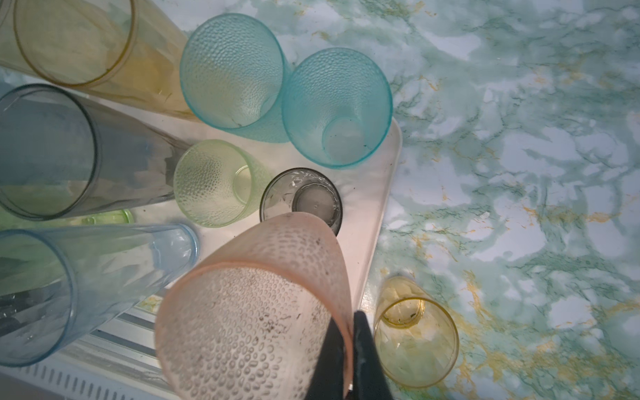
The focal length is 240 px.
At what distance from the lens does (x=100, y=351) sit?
0.318 metres

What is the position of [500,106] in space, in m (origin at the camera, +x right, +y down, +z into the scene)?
(0.212, -0.102, 0.259)

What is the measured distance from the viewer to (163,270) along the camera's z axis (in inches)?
10.43

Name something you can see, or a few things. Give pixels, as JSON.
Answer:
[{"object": "short faceted grey tumbler", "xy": [301, 200]}, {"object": "pink tumbler", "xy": [254, 315]}, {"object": "short dimpled yellow-green tumbler", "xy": [213, 183]}]

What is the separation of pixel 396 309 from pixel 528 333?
6.07 inches

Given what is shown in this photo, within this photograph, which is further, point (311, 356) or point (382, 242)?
point (382, 242)

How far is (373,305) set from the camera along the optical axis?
11.04 inches

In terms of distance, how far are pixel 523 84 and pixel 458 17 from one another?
0.352ft

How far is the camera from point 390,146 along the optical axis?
273 mm

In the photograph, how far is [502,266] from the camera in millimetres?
262

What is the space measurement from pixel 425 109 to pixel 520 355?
0.952ft

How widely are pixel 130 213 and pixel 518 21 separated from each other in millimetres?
520

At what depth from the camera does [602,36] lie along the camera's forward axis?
244 mm

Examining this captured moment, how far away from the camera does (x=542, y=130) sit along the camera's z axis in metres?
0.254

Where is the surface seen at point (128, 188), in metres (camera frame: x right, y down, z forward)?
(-0.148, -0.009, 0.196)

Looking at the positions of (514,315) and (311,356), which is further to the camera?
(514,315)

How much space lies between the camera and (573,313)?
253mm
